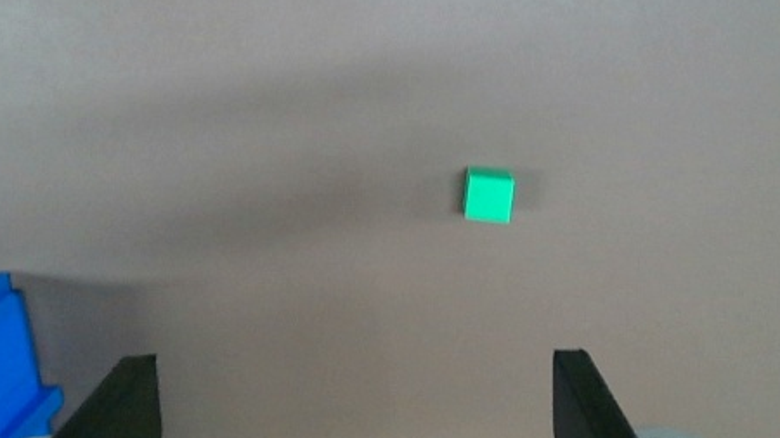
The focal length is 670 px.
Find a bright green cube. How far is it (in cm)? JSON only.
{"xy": [487, 186], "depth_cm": 54.2}
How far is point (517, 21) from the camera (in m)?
0.534
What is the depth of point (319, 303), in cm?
59.3
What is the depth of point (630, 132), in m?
0.546
